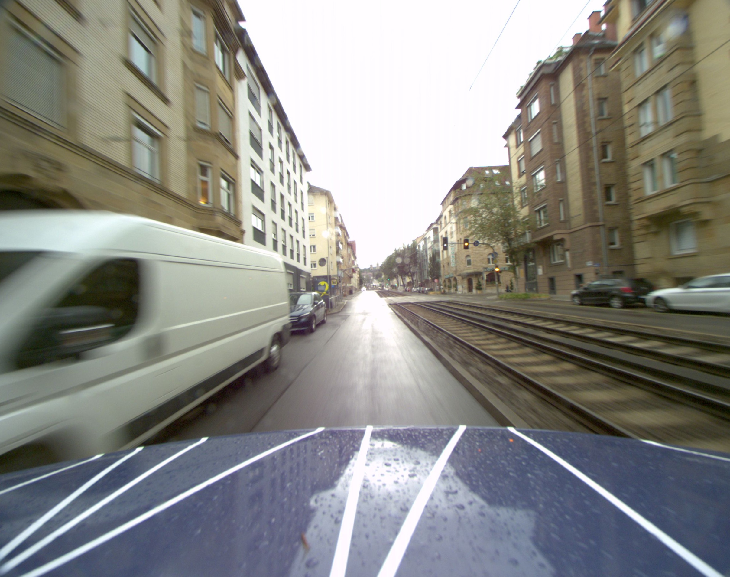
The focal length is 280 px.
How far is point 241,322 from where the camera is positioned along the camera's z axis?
429cm

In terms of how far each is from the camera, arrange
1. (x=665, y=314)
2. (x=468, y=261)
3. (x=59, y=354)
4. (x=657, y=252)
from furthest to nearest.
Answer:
(x=468, y=261) → (x=657, y=252) → (x=665, y=314) → (x=59, y=354)

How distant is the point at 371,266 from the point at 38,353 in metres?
46.2

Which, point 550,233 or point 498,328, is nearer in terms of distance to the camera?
point 498,328

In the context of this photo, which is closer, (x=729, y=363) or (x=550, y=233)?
(x=729, y=363)

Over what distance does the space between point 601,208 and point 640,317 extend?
11381 mm

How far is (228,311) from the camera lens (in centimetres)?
396

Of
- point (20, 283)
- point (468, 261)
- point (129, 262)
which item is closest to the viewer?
point (20, 283)

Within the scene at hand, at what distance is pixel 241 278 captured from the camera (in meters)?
4.42

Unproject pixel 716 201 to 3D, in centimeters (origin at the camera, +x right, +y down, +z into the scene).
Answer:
(1623, -401, 1235)

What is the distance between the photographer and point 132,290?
2461mm

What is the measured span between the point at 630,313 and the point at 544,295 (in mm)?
12811

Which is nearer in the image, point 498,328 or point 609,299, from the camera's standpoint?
point 498,328

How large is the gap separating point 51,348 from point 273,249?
18972 millimetres

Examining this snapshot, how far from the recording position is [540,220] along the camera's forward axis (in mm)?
24583

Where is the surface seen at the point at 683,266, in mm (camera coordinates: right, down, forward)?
(16432, -1147, 13842)

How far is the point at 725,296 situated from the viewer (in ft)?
31.7

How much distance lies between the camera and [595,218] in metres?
19.6

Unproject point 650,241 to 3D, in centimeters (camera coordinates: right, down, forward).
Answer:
(1638, -271, 1544)

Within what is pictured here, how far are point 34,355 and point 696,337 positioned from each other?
13347 millimetres

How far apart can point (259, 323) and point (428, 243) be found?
249ft

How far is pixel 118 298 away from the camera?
8.71ft

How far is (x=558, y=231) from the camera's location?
71.6 feet
